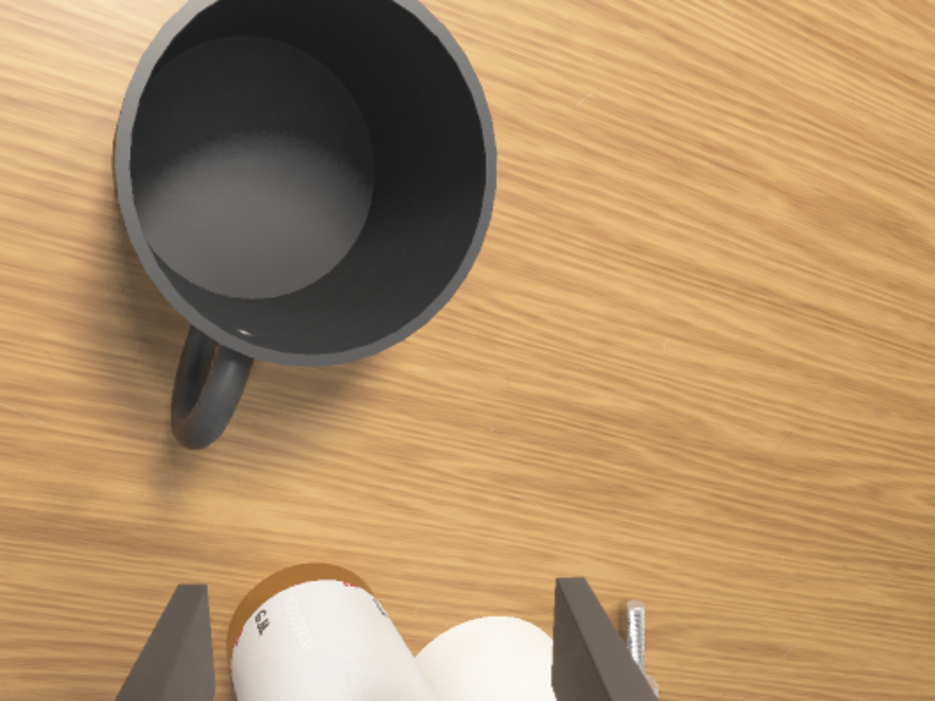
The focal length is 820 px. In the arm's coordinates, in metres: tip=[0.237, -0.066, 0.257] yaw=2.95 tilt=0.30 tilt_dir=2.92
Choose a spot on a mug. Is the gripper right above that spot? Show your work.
Mug: pixel (300, 178)
Going straight down, the gripper lands at: (238, 391)
Gap right in the picture ≈ 0.025 m
Gap up in the picture ≈ 0.072 m
Picture right, in the arm's axes = (cos(yaw), sin(yaw)) = (cos(2.95), sin(2.95)) = (-0.982, 0.190)
Picture up, in the arm's axes = (-sin(yaw), cos(yaw)) = (-0.190, -0.982)
Move = gap right × picture right + gap up × picture up = 0.025 × (-0.982, 0.190) + 0.072 × (-0.190, -0.982) = (-0.038, -0.066) m
Goal = tip + move = (0.237, -0.066) + (-0.038, -0.066) = (0.199, -0.132) m
Distance to move = √((-0.038)² + (-0.066)²) = 0.076 m
Lined up (within 0.02 m)? 0.076 ≥ 0.02, so no
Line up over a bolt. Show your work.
Bolt: pixel (636, 636)
Going straight down, the gripper lands at: (238, 391)
Gap right in the picture ≈ 0.166 m
Gap up in the picture ≈ -0.128 m
Picture right, in the arm's axes = (cos(yaw), sin(yaw)) = (cos(2.95), sin(2.95)) = (-0.982, 0.190)
Picture up, in the arm's axes = (-sin(yaw), cos(yaw)) = (-0.190, -0.982)
Move = gap right × picture right + gap up × picture up = 0.166 × (-0.982, 0.190) + (-0.128) × (-0.190, -0.982) = (-0.139, 0.157) m
Goal = tip + move = (0.237, -0.066) + (-0.139, 0.157) = (0.098, 0.091) m
Distance to move = √((-0.139)² + 0.157²) = 0.210 m
Already lined up (within 0.02 m)? 0.210 ≥ 0.02, so no
